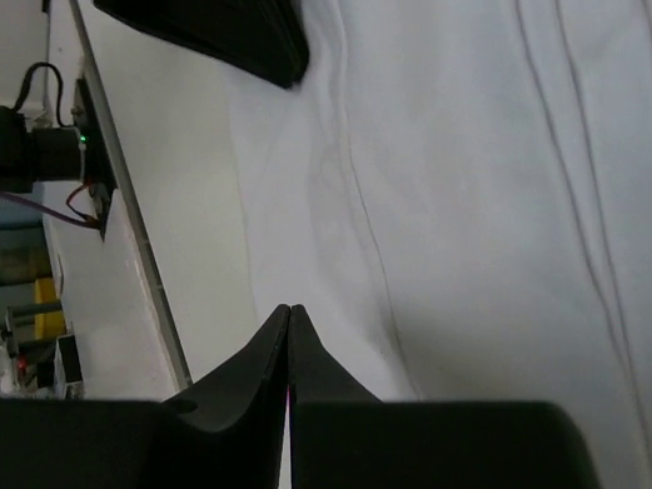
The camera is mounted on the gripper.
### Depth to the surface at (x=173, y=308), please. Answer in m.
0.414 m

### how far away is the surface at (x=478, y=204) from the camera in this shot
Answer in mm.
154 mm

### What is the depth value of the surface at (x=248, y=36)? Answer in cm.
20.6 cm

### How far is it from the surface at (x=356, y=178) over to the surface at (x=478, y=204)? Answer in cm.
6.0 cm

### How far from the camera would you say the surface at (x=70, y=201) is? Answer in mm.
669 mm

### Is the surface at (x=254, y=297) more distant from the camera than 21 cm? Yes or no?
yes

